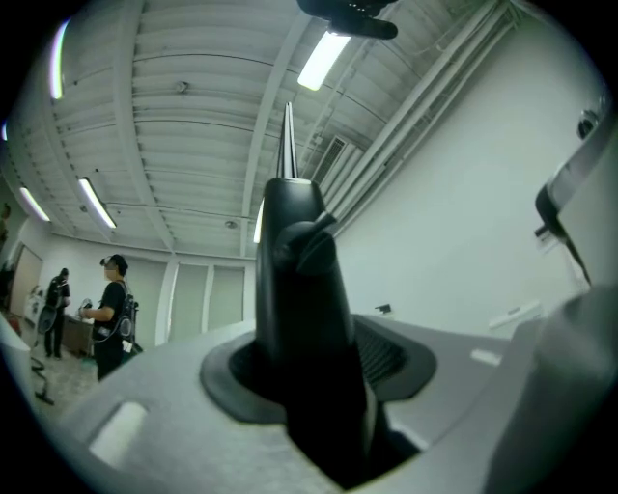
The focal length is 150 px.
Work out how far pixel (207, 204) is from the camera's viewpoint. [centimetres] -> 184.3 centimetres.
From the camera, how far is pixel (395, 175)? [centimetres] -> 156.3 centimetres.
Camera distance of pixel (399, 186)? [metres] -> 1.515 metres.
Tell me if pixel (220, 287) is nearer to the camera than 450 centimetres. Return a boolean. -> True
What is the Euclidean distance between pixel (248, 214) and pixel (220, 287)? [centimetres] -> 176.3 centimetres.
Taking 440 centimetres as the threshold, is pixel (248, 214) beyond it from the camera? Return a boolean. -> False
